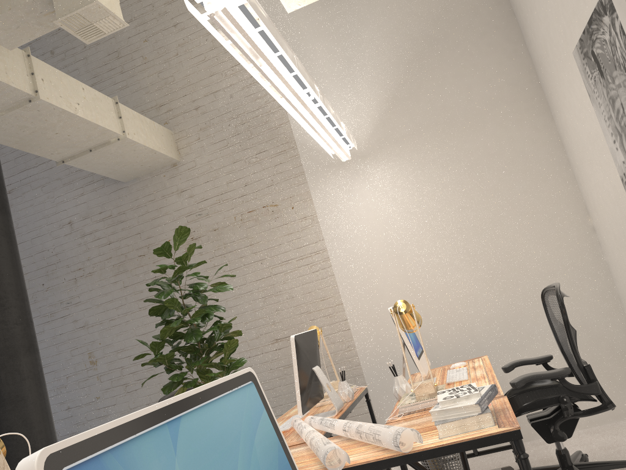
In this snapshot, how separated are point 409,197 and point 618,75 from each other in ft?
6.43

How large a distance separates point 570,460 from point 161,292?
2.34 meters

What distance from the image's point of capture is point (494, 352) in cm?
412

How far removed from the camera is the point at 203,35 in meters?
4.96

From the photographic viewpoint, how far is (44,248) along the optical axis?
5.24m

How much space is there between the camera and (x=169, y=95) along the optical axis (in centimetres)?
501

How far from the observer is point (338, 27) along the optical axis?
463 cm

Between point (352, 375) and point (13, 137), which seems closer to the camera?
point (13, 137)

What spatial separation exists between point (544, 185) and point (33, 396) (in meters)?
3.99

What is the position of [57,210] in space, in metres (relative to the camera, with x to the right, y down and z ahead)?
(-2.47, -0.31, 5.23)

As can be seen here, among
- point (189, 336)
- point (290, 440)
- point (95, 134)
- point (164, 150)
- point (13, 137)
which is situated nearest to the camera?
point (189, 336)

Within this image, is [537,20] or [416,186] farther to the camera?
[416,186]

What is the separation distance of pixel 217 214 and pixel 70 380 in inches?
82.9

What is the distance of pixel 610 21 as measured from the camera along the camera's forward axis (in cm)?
248

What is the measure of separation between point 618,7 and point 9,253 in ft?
13.2

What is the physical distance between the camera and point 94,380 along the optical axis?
196 inches

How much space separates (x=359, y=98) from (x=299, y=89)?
5.77 feet

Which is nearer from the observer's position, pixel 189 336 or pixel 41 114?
pixel 189 336

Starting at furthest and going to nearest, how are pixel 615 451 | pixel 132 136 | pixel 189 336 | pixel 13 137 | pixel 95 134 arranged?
pixel 132 136
pixel 95 134
pixel 13 137
pixel 615 451
pixel 189 336

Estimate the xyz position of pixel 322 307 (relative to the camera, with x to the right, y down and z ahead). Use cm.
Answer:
(8, 53, 448)

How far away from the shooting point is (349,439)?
7.57ft

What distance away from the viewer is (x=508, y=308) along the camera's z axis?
4.11 m

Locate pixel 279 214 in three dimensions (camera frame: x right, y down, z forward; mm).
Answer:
(-285, -247, 4641)
